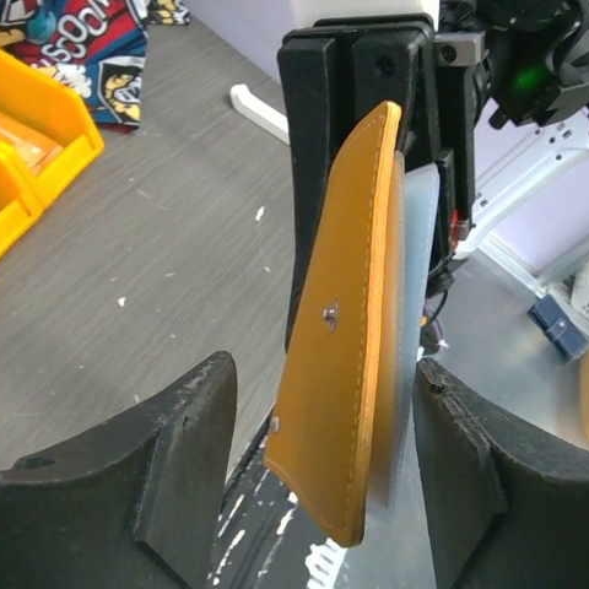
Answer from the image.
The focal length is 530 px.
sensor-to-card holder seen at 350,356 distance ... 124 millimeters.
lateral gap from the jaws to the card holder seen at 350,356 ... Right by 7 millimeters.
